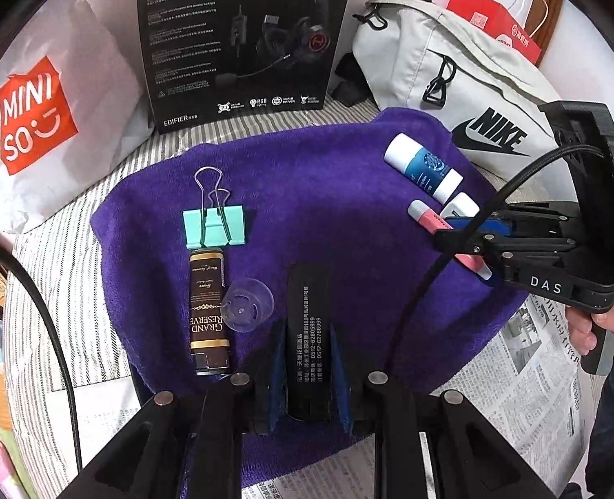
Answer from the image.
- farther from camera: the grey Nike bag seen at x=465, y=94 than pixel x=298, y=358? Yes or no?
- Yes
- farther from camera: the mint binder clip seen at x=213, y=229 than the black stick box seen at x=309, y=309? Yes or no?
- Yes
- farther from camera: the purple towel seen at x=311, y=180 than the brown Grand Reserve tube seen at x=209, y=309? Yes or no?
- Yes
